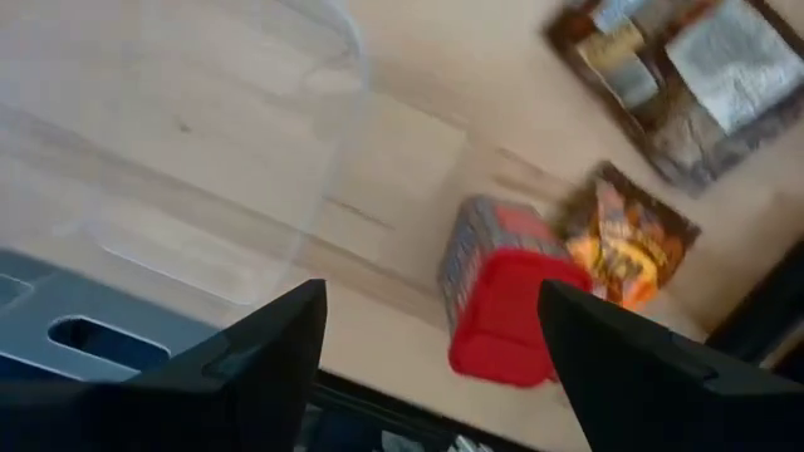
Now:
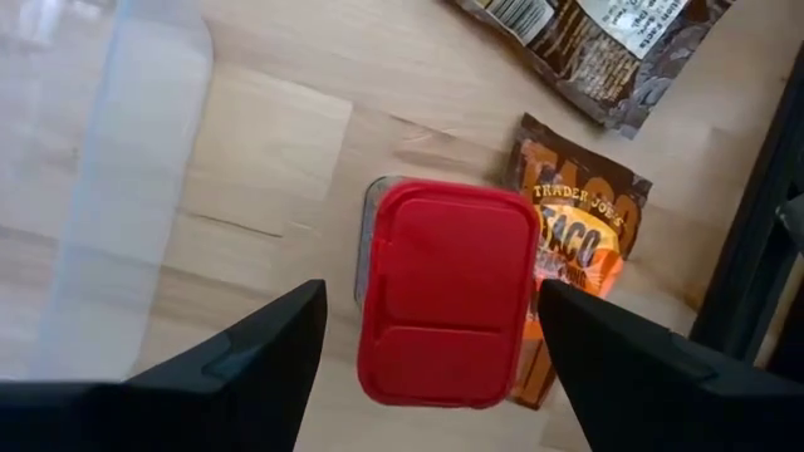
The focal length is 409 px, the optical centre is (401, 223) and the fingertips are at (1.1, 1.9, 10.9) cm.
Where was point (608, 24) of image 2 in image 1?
[708, 101]
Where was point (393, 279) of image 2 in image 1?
[483, 309]
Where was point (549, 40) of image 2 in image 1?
[648, 109]
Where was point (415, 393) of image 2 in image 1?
[482, 375]
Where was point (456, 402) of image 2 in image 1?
[507, 383]
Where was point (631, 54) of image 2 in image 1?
[720, 130]
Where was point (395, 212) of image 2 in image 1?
[495, 268]
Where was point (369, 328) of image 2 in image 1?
[461, 336]
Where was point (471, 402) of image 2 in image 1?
[516, 384]
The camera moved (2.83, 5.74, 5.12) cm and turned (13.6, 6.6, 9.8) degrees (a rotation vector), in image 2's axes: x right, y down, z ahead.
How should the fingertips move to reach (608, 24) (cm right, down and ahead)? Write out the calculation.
In image 1: (708, 101)
Lens distortion: small
Corrected for the turn = (708, 101) rotated by (-13.6, -6.6, -9.8) degrees = (613, 166)
Shift in y = 166 − 24 = 142 px
Pixels from centre = 166 − 223 = -57 px
Depth = (focal length × move down − pixels from centre × move ahead) ÷ shift = (409 × 5.74 − (-57) × 5.12) ÷ 142 = (2347.66 − (-291.84)) ÷ 142 = 2639.5 ÷ 142 = 18.6 cm
Right of the camera ≈ 9.5 cm
Down from the camera ≈ -9.2 cm
From the fingertips = (right, down, depth) − fingertips = (9.5, -9.2, 18.6) − (1.1, 1.9, 10.9) = (8.4, -11.1, 7.7) cm
Between the fingers? no
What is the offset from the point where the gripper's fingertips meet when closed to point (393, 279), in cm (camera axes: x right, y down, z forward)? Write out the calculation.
In image 1: (483, 309)
Lens distortion: small
Corrected for the turn = (483, 309) rotated by (-13.6, -6.6, -9.8) degrees = (462, 402)
Shift in y = 402 − 279 = 123 px
Pixels from centre = 402 − 223 = 179 px
Depth = (focal length × move down − pixels from centre × move ahead) ÷ shift = (409 × 5.74 − 179 × 5.12) ÷ 123 = (2347.66 − 916.48) ÷ 123 = 1431.18 ÷ 123 = 11.6 cm
Right of the camera = (x − centre x) × depth ÷ focal length = (393 − 401) × 11.6 ÷ 409 = -0.2 cm
Down from the camera = (y − centre y) × depth ÷ focal length = (279 − 223) × 11.6 ÷ 409 = 1.6 cm
From the fingertips = (right, down, depth) − fingertips = (-0.2, 1.6, 11.6) − (1.1, 1.9, 10.9) = (-1.3, -0.3, 0.7) cm
Between the fingers? maybe
